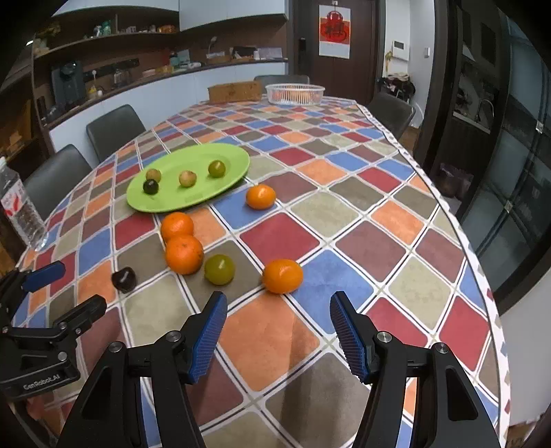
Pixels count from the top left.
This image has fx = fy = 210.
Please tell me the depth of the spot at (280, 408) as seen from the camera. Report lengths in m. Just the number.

0.118

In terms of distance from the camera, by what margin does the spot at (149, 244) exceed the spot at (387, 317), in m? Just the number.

0.063

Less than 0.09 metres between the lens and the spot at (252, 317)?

Nope.

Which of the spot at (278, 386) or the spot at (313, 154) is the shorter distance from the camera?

spot at (278, 386)

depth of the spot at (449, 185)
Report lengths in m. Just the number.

1.477

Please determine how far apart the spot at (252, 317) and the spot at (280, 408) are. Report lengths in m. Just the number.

0.081

